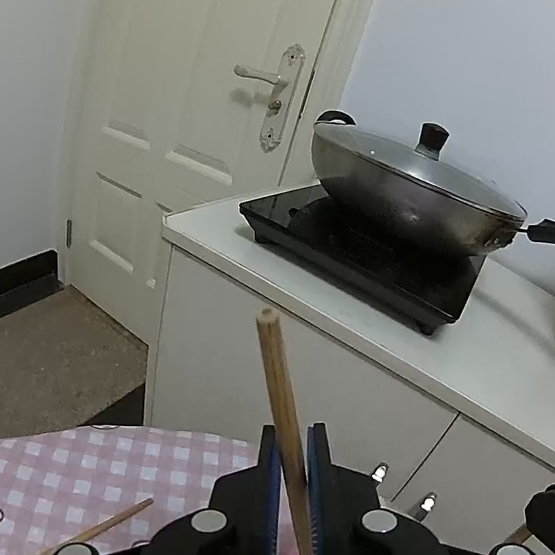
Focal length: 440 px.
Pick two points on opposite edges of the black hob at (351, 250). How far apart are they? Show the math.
Real span ≈ 28.4 cm
Edge pixels: (242, 203), (466, 300)
Apparent span = √((466 − 242)² + (300 − 203)²) = 244 px
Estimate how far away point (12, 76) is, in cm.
98.3
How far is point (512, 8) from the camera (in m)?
0.562
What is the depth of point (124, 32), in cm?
100.2
